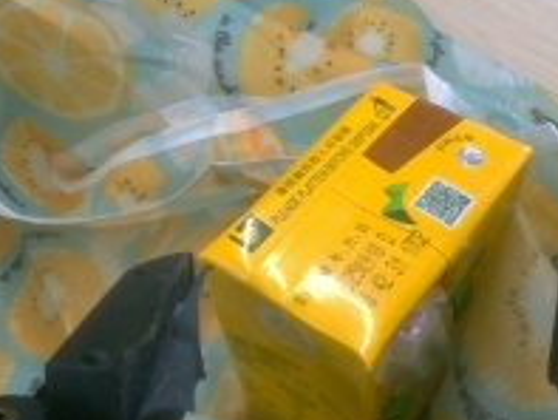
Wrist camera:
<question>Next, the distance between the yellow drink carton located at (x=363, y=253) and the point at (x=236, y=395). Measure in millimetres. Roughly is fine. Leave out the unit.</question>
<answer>83</answer>
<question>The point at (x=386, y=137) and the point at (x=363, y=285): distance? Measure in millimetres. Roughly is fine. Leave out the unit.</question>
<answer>39</answer>
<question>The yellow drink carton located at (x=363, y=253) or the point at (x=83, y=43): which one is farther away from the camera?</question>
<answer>point at (x=83, y=43)</answer>
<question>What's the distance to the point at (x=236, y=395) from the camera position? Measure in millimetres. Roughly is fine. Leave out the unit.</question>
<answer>181</answer>
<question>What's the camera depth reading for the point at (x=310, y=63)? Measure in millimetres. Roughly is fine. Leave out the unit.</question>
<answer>209</answer>
